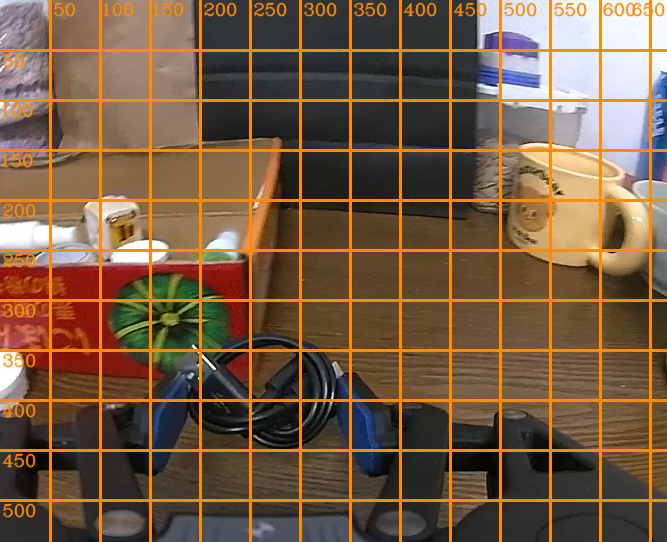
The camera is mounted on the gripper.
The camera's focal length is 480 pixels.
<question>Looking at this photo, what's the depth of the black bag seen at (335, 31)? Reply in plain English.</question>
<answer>Roughly 37.2 centimeters.</answer>
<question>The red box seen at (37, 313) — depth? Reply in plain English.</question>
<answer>Around 20.3 centimeters.</answer>
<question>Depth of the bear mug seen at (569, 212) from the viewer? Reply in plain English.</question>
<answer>33.3 centimeters.</answer>
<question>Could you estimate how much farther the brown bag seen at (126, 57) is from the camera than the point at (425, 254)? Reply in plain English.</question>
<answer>By about 7.1 centimeters.</answer>
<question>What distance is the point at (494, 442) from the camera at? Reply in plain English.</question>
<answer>It's about 8.9 centimeters away.</answer>
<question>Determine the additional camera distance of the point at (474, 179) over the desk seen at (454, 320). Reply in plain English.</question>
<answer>Roughly 12.8 centimeters.</answer>
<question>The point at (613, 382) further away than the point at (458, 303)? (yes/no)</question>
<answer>no</answer>
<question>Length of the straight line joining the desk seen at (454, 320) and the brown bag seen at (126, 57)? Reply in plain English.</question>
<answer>Around 41.6 centimeters.</answer>
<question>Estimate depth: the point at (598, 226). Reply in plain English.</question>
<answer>33.5 centimeters, roughly.</answer>
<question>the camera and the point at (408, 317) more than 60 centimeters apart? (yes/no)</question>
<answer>no</answer>
